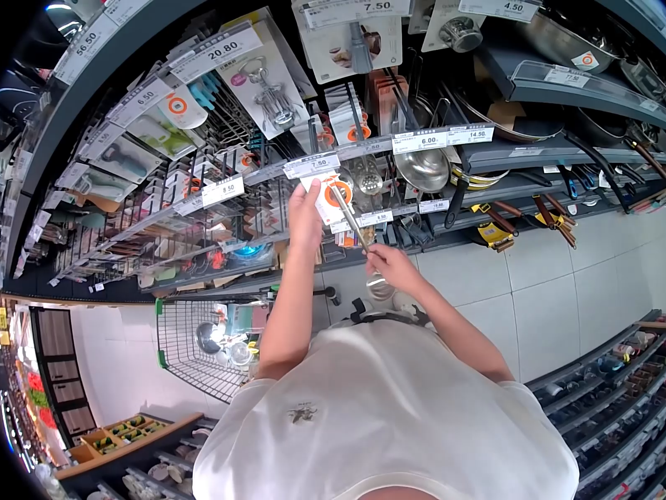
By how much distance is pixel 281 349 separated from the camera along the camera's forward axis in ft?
1.414

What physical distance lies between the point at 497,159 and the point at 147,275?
2.037 metres

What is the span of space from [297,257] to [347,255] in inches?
39.81

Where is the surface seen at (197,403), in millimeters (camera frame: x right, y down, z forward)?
(-1294, 1390, 1830)

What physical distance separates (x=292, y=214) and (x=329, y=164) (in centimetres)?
11.6

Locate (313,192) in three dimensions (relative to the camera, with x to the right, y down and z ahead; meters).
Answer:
(-0.038, -0.109, 0.484)

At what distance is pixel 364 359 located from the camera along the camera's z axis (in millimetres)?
347

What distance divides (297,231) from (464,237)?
1164 millimetres

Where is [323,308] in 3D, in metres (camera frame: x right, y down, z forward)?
(-0.065, 0.366, 1.601)

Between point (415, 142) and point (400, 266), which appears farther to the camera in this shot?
point (400, 266)

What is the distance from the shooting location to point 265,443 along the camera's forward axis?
0.654 feet

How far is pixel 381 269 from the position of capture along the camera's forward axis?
52.2 cm

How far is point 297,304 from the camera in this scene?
0.458 metres

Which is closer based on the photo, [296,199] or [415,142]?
[415,142]

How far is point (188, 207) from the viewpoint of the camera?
494 millimetres

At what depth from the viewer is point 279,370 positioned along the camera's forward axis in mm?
400

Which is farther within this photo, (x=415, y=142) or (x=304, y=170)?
(x=304, y=170)

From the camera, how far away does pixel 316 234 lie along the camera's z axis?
0.495 metres

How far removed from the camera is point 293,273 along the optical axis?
0.464 metres

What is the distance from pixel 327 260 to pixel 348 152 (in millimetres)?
1094

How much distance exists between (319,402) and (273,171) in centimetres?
38.6
